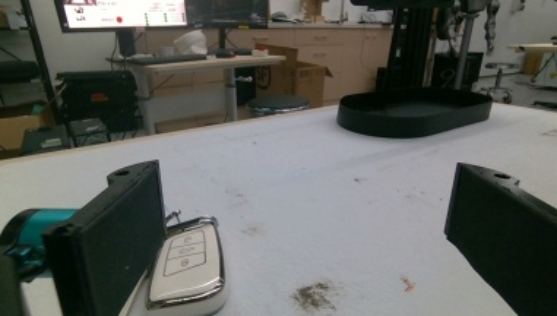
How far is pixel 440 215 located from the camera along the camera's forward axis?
0.828ft

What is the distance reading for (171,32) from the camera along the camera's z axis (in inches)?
86.97

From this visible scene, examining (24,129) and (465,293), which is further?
(24,129)

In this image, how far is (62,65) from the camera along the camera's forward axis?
2516 mm

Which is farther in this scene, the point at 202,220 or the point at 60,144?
the point at 60,144

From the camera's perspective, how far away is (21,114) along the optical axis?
7.096 ft

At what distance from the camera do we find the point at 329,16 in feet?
10.527

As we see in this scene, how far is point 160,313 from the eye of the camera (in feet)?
0.509

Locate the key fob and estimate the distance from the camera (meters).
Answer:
(186,271), 0.173 meters

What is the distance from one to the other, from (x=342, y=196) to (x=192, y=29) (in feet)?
6.115

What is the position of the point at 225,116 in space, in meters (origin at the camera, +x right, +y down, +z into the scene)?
(-0.372, -0.294, 2.239)

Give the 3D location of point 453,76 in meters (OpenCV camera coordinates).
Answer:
(1.904, -0.881, 3.459)

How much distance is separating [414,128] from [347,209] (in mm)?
223

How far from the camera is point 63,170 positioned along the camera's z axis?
1.111ft

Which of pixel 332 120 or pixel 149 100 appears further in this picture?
pixel 149 100

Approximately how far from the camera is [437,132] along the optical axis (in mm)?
450

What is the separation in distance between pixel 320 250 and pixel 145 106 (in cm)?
181.3

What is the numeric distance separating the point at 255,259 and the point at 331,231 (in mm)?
62
